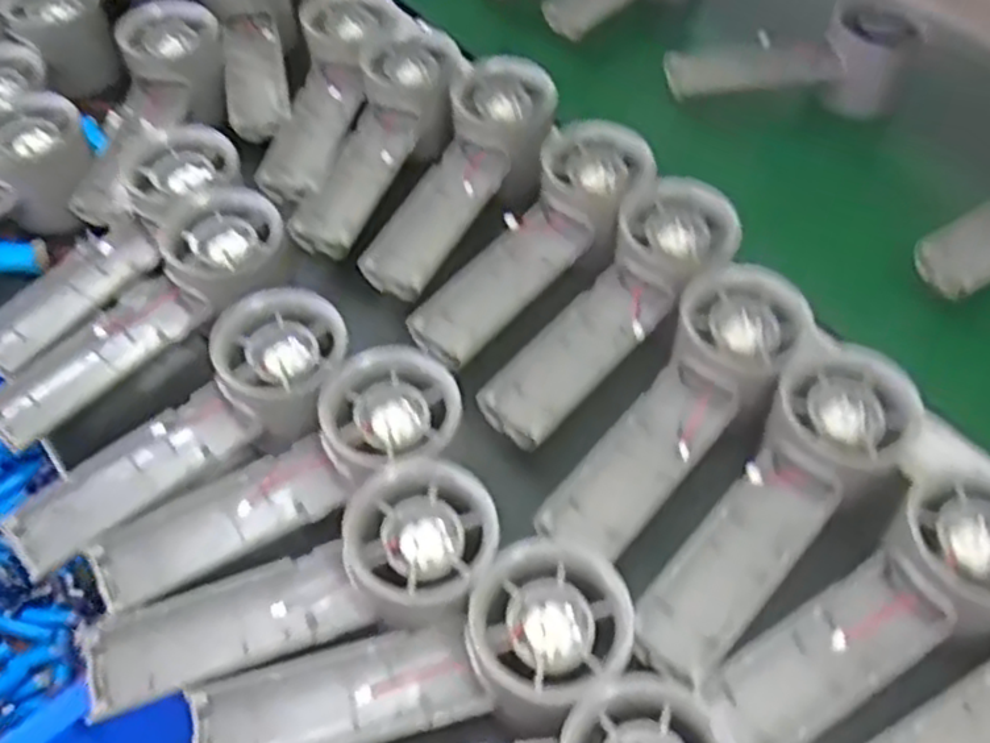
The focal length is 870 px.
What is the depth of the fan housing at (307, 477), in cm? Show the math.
Edge pixels: (94, 576), (449, 375)
Real size ≈ 16.9 cm
Size in pixels = sqrt((449 - 94)^2 + (576 - 375)^2) = 408 px
Depth = focal length * real size / size in pixels = 870 * 16.9 / 408 = 36.0 cm
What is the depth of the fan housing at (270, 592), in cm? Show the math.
Edge pixels: (90, 644), (499, 524)
Real size ≈ 16.3 cm
Size in pixels = sqrt((499 - 90)^2 + (644 - 524)^2) = 426 px
Depth = focal length * real size / size in pixels = 870 * 16.3 / 426 = 33.3 cm
